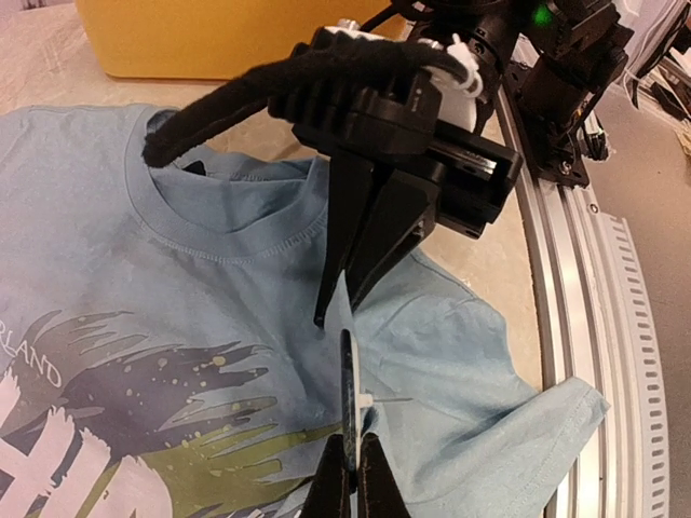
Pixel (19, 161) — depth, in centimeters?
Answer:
22.3
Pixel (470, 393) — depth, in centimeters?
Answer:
19.3
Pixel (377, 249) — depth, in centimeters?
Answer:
15.3
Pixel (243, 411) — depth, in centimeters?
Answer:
17.5
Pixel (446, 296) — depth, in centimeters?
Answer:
20.3
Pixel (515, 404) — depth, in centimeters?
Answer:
19.6
